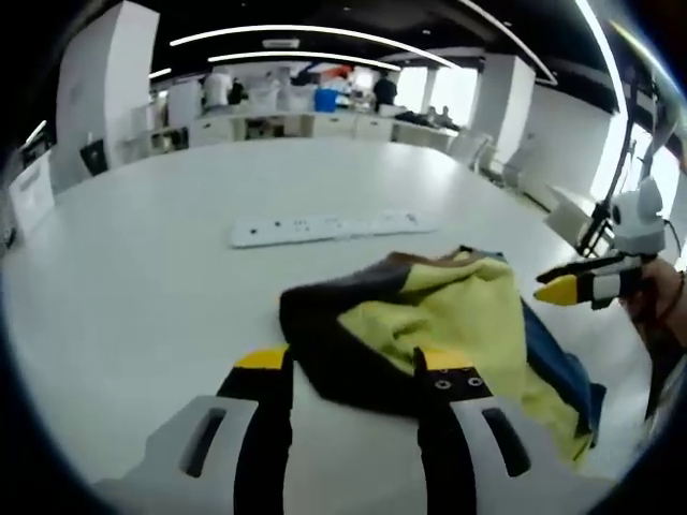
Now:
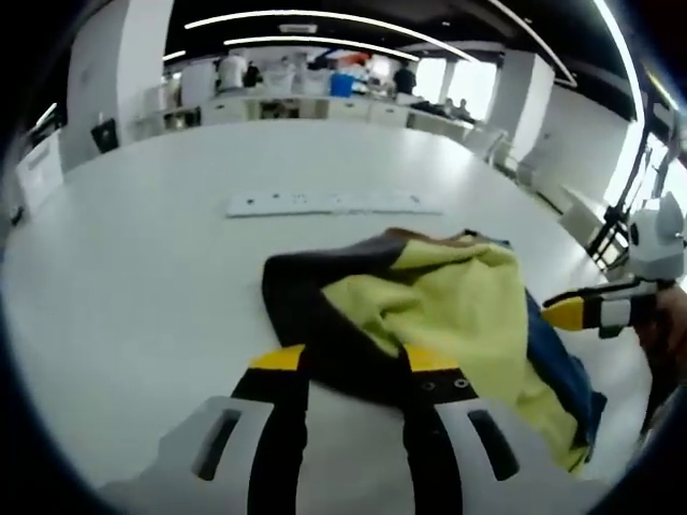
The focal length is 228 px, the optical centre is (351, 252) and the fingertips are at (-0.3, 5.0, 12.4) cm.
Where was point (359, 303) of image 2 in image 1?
[374, 328]
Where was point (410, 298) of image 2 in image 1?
[419, 319]
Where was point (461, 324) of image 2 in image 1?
[466, 338]
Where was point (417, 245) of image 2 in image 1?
[420, 268]
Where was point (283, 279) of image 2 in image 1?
[301, 311]
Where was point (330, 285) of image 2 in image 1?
[345, 314]
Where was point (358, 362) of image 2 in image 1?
[373, 380]
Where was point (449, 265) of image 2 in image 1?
[451, 284]
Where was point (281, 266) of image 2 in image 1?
[298, 299]
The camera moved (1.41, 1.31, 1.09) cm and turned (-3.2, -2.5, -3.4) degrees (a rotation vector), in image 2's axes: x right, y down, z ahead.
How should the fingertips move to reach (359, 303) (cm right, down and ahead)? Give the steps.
Same point in image 1: (374, 328)
Lens distortion: small
With the camera's turn undone = (374, 328) rotated by (3.2, 2.5, 3.4) degrees = (379, 316)
Shift in x = 379 - 359 = 20 px
Pixels from centre = 379 - 351 = 28 px
Depth = (focal length * move right - pixels from centre * move ahead) / shift = (228 * 1.41 - 28 * 1.09) / 20 = (321.48 - 30.52) / 20 = 290.96 / 20 = 14.5 cm
Right of the camera = (x - centre x) * depth / focal length = (359 - 351) * 14.5 / 228 = 0.5 cm
Down from the camera = (y - centre y) * depth / focal length = (303 - 252) * 14.5 / 228 = 3.2 cm
From the fingertips = (right, down, depth) - fingertips = (0.5, 3.2, 14.5) - (-0.3, 5.0, 12.4) = (0.8, -1.8, 2.1) cm
Between the fingers? no
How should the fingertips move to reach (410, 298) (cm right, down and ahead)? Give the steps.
Same point in image 1: (419, 319)
Lens distortion: too large to triangulate
Estimated depth ≈ 16.1 cm
Right of the camera ≈ 4.3 cm
Down from the camera ≈ 3.4 cm
From the fingertips = (right, down, depth) - fingertips = (4.3, 3.4, 16.1) - (-0.3, 5.0, 12.4) = (4.6, -1.6, 3.7) cm
Between the fingers? no
